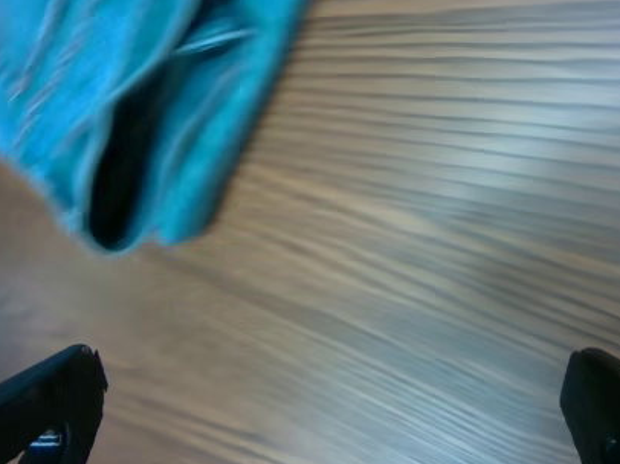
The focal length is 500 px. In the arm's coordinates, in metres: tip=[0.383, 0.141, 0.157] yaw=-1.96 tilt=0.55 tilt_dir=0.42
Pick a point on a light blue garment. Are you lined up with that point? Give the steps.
Light blue garment: pixel (101, 31)
Spot straight below the gripper: (471, 244)
Offset right in the picture ≈ -0.200 m
Offset up in the picture ≈ 0.115 m
Picture right, in the arm's axes = (cos(yaw), sin(yaw)) = (cos(-1.96), sin(-1.96)) = (-0.379, -0.925)
Picture up, in the arm's axes = (-sin(yaw), cos(yaw)) = (0.925, -0.379)
Move = offset right * picture right + offset up * picture up = -0.200 * (-0.379, -0.925) + 0.115 * (0.925, -0.379) = (0.182, 0.141) m
Target = tip + move = (0.383, 0.141) + (0.182, 0.141) = (0.565, 0.282) m
Distance to move = sqrt(0.182^2 + 0.141^2) = 0.230 m
Lined up (within 0.02 m)? 0.230 >= 0.02, so no
